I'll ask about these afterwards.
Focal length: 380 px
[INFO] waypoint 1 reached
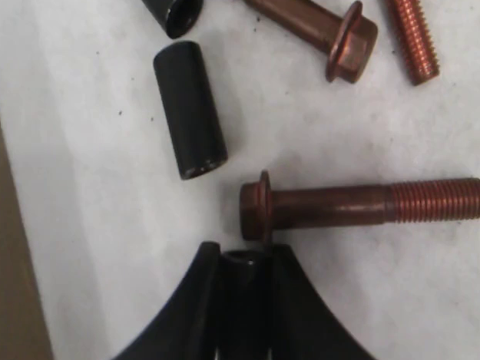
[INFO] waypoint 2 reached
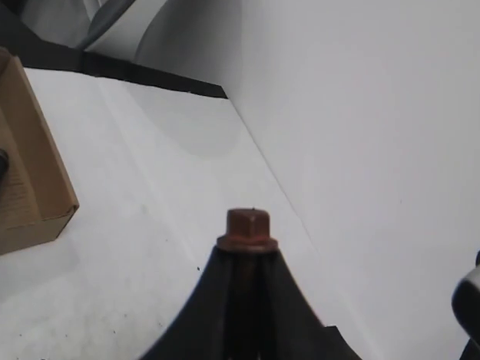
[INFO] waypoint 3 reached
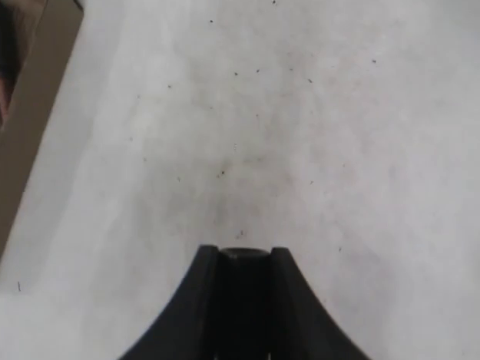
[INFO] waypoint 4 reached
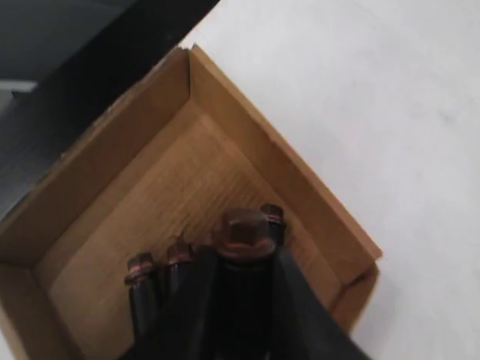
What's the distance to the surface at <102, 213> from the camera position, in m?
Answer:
0.214
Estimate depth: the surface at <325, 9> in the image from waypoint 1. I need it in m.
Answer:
0.111
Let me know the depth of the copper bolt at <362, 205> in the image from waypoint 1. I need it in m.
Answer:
0.111
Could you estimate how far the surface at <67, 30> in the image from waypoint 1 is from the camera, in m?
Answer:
0.141
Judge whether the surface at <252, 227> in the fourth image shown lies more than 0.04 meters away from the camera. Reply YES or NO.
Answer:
YES
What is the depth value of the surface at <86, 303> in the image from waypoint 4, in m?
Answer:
0.201
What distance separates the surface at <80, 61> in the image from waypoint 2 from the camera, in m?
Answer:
0.464
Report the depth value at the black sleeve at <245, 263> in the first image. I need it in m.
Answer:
0.103
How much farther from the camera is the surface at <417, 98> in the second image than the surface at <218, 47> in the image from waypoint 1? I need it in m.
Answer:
0.371
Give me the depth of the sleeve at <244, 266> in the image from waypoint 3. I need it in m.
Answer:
0.106
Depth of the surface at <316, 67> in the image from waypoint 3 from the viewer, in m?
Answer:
0.210
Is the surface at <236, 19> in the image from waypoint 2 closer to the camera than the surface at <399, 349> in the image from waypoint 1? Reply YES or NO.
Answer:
NO
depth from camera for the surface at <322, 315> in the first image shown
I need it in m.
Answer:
0.081
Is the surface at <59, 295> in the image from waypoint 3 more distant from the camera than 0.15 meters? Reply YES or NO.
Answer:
YES
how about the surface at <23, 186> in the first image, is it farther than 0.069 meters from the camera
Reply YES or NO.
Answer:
YES
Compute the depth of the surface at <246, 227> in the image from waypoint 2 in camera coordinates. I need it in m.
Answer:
0.103
